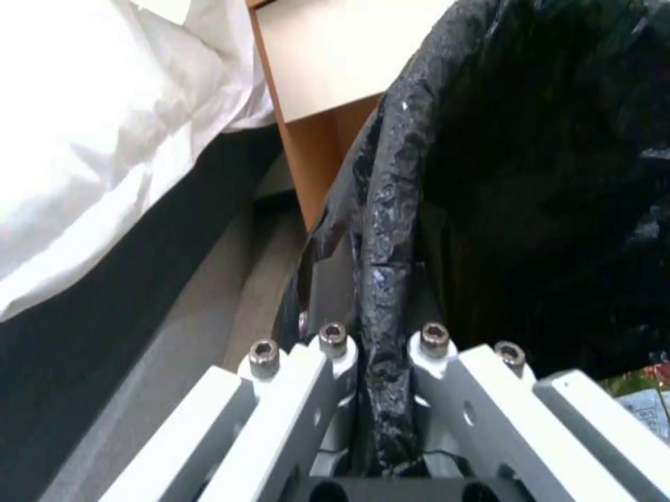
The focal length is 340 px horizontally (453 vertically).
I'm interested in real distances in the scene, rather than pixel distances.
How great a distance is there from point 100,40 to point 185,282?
0.824ft

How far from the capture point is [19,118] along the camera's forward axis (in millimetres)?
259

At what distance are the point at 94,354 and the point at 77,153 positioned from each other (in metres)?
0.158

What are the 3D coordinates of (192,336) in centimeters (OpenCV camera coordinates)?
(-23.0, 9.9, 53.7)

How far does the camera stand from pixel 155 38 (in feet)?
1.227

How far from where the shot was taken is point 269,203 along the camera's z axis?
1.084 meters

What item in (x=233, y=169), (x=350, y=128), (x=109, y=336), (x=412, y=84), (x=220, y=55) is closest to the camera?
(x=412, y=84)

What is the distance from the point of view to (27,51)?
10.71 inches

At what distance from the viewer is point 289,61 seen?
572mm

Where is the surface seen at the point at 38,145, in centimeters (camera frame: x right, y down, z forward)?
(-23.8, -6.4, 26.8)

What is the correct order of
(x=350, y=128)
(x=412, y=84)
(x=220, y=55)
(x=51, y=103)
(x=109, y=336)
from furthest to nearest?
(x=350, y=128), (x=220, y=55), (x=109, y=336), (x=51, y=103), (x=412, y=84)

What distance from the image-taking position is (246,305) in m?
0.770

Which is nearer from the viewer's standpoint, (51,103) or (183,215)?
(51,103)

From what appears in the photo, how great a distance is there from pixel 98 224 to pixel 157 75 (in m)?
0.144

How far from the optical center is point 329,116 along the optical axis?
85.5cm

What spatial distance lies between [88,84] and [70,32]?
3.6cm

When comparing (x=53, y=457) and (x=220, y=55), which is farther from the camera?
(x=220, y=55)

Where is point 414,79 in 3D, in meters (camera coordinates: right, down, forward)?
(0.029, -0.050, 0.129)

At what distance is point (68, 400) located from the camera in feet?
1.072

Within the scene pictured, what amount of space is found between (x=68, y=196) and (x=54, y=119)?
0.159ft

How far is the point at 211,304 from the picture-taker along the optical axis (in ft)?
2.045

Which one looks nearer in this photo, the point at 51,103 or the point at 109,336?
the point at 51,103

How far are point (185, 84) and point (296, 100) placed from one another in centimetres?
21.7
